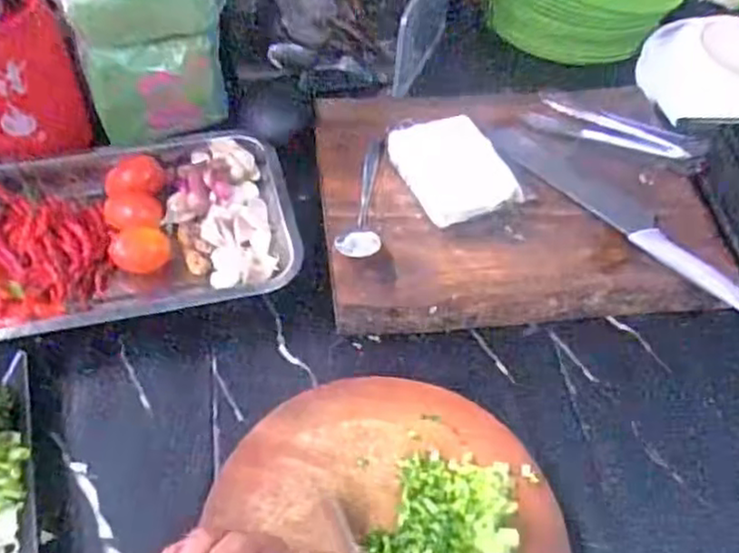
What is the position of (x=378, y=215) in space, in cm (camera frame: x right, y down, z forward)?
(0.8, -5.7, 65.2)

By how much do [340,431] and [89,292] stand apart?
0.252 meters

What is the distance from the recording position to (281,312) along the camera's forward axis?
1.963 feet

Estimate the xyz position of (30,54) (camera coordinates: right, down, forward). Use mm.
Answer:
(-303, -198, 624)

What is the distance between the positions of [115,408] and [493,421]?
29.6cm

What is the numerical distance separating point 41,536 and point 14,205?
0.999 feet

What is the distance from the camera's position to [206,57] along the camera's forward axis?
69.2 cm

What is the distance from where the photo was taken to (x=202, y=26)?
665mm

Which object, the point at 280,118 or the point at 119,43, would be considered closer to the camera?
the point at 119,43

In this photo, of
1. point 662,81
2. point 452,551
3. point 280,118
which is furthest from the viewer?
point 662,81

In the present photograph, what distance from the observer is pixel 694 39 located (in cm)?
82.5

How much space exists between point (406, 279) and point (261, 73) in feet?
0.989

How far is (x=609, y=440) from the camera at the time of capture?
0.567 meters

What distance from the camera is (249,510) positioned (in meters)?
0.486

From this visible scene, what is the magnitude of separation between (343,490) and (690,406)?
0.301 metres

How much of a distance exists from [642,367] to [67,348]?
18.70 inches

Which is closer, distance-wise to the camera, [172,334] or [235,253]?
[172,334]

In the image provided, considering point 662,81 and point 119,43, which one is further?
point 662,81

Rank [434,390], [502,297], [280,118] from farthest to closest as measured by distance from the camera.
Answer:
1. [280,118]
2. [502,297]
3. [434,390]

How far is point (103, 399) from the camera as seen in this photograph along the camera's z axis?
0.545m

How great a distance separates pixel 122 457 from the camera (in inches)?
20.80

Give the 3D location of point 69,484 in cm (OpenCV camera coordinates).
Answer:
(-21.7, 15.1, 50.5)

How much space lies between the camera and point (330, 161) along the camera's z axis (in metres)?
0.692
